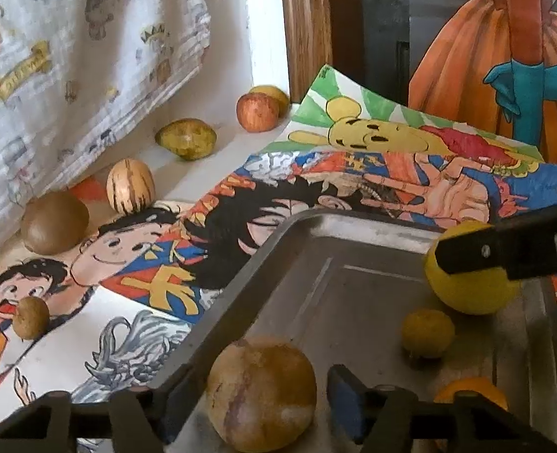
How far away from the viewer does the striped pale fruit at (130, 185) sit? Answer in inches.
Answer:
~12.8 inches
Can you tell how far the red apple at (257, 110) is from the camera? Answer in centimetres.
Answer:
~51.2 centimetres
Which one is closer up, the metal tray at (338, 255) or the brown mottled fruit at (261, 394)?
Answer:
the brown mottled fruit
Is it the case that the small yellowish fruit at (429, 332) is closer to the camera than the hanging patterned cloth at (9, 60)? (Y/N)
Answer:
Y
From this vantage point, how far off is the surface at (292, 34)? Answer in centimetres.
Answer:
~55.5 centimetres
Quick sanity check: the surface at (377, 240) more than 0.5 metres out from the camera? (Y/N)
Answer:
N
